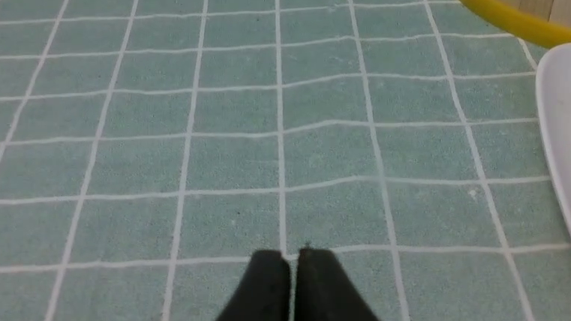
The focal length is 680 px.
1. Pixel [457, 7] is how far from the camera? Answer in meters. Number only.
0.421
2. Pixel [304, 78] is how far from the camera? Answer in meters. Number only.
0.375
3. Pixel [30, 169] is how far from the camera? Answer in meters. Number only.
0.329
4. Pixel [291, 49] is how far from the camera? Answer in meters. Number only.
0.396
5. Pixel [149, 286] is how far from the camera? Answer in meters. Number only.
0.278
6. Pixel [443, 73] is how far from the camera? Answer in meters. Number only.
0.374
